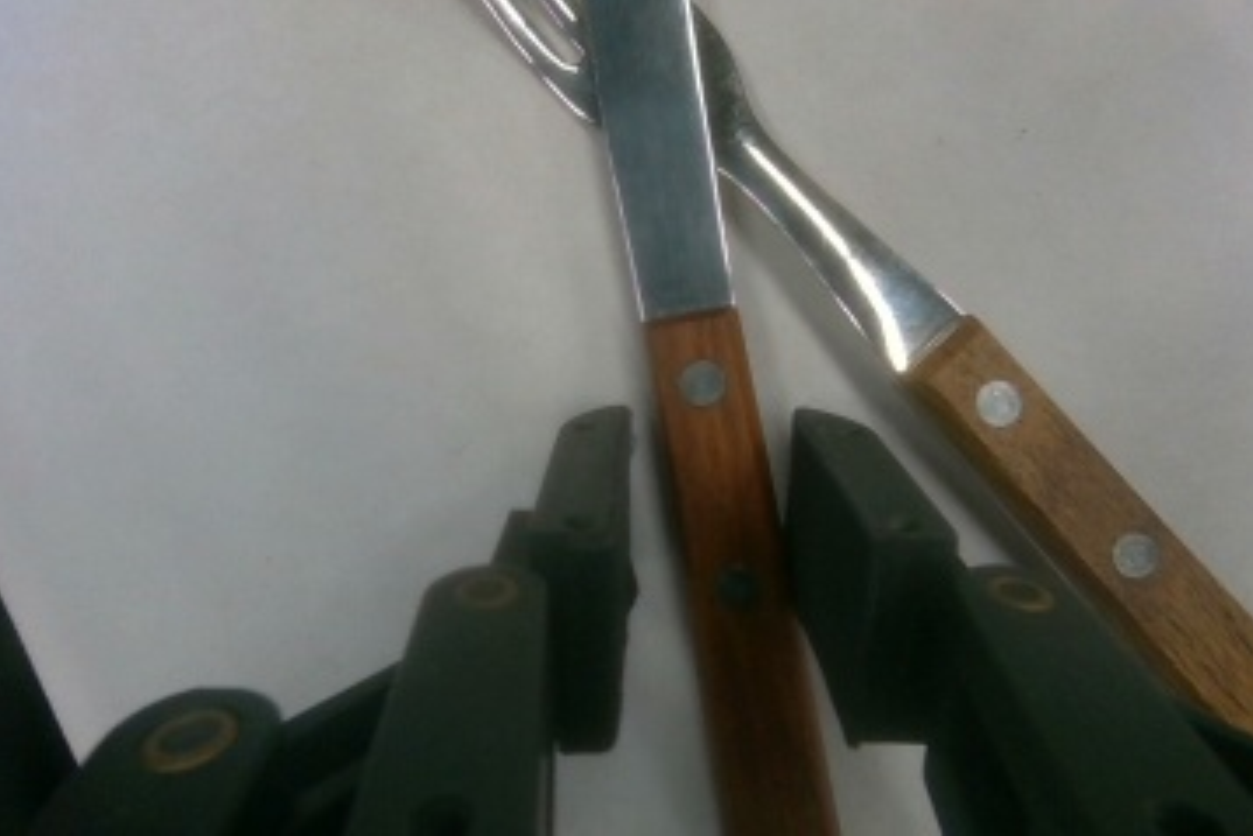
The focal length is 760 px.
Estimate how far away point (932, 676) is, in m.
0.069
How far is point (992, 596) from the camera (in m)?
0.065
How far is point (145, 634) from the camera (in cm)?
11.1
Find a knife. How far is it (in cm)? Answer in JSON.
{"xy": [645, 71], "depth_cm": 10.5}
